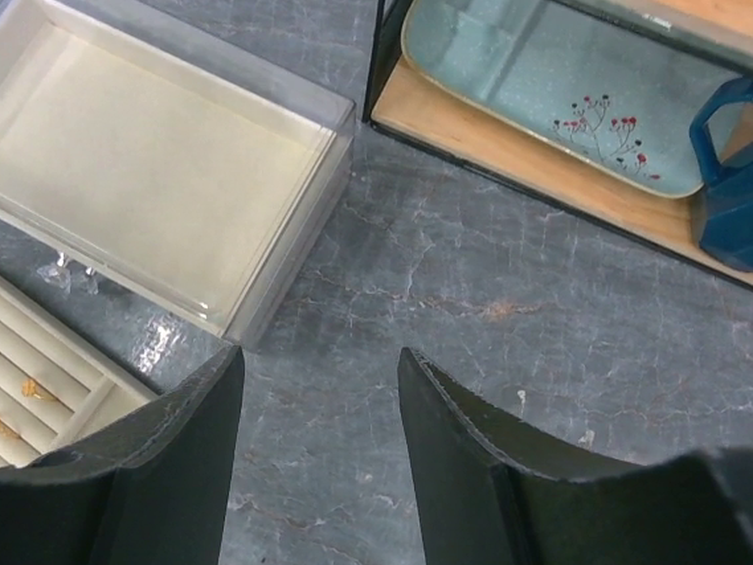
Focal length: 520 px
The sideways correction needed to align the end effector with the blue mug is 9.1 in right.
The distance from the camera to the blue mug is 11.7 in.
